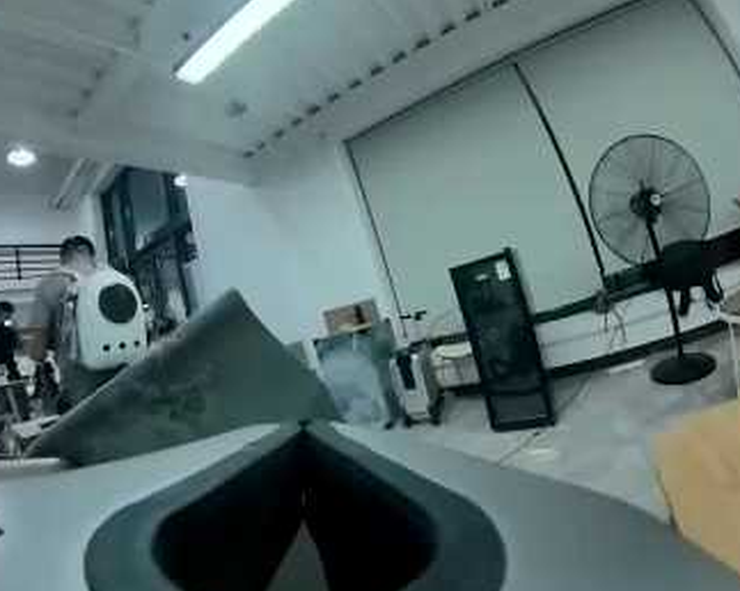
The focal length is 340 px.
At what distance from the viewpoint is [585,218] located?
2584 millimetres

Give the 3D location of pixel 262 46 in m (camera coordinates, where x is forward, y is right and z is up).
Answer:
(2.024, -0.730, 1.810)

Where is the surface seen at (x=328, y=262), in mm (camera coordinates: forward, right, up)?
(3394, -405, 328)

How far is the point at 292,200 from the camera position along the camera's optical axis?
3502mm

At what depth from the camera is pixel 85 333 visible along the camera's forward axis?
109.4 cm

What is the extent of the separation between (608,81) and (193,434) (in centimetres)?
344.6

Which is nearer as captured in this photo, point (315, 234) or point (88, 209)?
point (315, 234)

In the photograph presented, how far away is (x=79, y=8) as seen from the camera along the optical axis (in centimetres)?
107.1

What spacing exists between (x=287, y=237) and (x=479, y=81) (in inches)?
96.65

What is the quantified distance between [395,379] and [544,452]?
3.780 ft

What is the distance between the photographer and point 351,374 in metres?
2.783

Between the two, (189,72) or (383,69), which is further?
(383,69)

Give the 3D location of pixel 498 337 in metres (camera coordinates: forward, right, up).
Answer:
(2.063, 0.768, -0.258)

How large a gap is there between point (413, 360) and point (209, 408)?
237.3 cm

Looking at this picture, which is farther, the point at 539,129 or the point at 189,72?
the point at 539,129

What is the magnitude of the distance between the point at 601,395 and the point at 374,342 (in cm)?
164.6

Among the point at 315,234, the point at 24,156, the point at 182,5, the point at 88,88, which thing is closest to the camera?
the point at 182,5

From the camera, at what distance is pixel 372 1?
193.2 centimetres

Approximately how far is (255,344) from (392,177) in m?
3.217

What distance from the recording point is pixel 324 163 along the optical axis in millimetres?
3278

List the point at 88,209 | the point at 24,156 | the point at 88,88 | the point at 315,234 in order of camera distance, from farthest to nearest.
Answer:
the point at 88,209 → the point at 24,156 → the point at 315,234 → the point at 88,88

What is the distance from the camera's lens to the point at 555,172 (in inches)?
103.07

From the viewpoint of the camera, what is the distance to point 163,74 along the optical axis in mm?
1884
